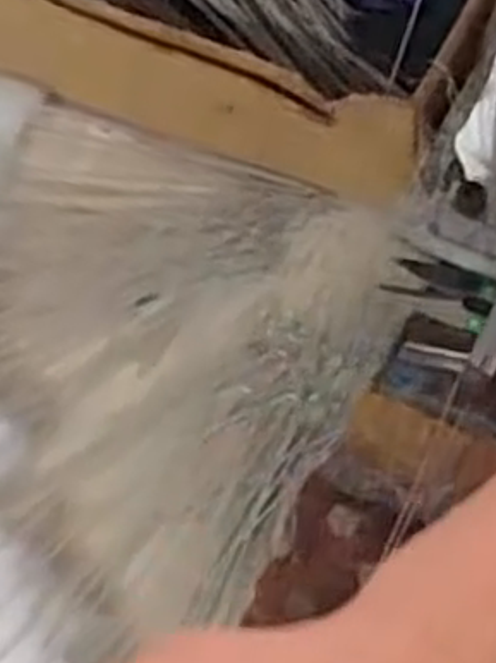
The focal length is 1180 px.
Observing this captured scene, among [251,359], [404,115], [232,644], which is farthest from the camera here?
[251,359]

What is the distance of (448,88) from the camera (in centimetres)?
50.5

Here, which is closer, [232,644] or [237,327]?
[232,644]

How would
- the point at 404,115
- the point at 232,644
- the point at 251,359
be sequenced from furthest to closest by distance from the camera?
the point at 251,359
the point at 404,115
the point at 232,644

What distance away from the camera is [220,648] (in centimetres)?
30.9

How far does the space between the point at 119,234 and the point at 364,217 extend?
0.403 ft

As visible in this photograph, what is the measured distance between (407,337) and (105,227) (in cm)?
17.5

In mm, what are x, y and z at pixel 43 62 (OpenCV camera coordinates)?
(-104, -139, 621)

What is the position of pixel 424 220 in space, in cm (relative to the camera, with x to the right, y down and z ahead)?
(7.4, -4.7, 49.1)

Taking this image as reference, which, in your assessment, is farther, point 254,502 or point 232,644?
point 254,502

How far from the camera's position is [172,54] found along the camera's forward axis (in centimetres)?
54.6

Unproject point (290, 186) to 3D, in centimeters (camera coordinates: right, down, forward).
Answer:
(2.2, -7.4, 60.0)

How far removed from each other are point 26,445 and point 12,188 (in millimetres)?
151

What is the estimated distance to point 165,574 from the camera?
20.09 inches

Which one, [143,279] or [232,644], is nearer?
[232,644]

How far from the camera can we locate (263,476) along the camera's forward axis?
525 mm

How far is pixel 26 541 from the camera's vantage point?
0.51 m

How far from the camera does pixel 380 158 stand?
54.2cm

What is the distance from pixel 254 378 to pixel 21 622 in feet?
0.47

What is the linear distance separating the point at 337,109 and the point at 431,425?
148 mm

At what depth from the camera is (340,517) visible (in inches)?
17.80

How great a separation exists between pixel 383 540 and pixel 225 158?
243 millimetres

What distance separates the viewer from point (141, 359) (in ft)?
1.85
